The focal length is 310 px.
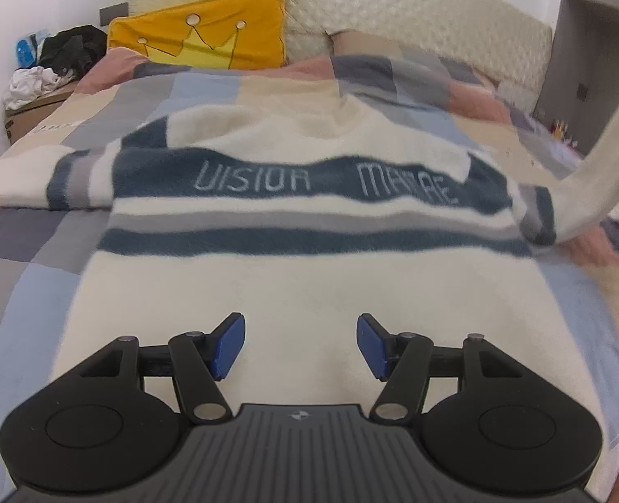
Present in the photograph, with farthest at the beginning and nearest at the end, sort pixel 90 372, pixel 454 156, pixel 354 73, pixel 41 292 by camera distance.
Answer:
pixel 354 73 → pixel 454 156 → pixel 41 292 → pixel 90 372

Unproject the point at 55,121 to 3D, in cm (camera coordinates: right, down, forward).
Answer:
(-60.1, -30.7, 49.7)

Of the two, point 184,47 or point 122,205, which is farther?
point 184,47

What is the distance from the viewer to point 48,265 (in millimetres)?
234

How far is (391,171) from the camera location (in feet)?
1.239

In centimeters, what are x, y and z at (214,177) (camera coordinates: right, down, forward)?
(-10.9, -8.5, 33.9)

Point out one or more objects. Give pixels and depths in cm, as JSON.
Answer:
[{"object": "sweater", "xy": [302, 221], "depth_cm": 28.8}]

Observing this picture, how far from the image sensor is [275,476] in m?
0.043

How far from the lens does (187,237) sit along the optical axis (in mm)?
259

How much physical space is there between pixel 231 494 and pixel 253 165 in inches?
14.32

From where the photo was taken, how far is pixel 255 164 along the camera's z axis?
0.367 meters

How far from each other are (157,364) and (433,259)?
0.782 feet

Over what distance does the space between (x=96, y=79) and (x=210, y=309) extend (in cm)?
85.0

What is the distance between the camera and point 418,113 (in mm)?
685

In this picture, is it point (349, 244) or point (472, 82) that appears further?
point (472, 82)

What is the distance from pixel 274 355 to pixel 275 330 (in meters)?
0.019

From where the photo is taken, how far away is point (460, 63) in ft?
2.998

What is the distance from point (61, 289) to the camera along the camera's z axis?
0.714ft
